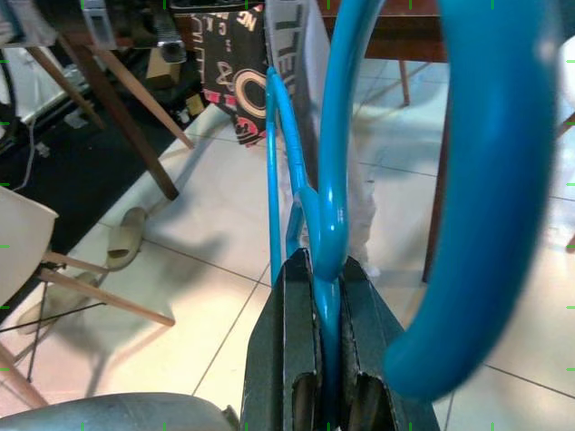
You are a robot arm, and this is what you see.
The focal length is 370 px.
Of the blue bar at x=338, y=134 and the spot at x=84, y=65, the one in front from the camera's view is the blue bar at x=338, y=134.
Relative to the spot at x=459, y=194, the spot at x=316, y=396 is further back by 0.8 inches.
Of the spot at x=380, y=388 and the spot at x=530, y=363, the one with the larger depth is the spot at x=530, y=363.
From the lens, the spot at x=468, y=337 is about 1.9 inches away.
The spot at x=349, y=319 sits 2.8 inches from the camera.
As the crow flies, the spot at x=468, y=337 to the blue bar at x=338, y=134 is 1.9 inches.
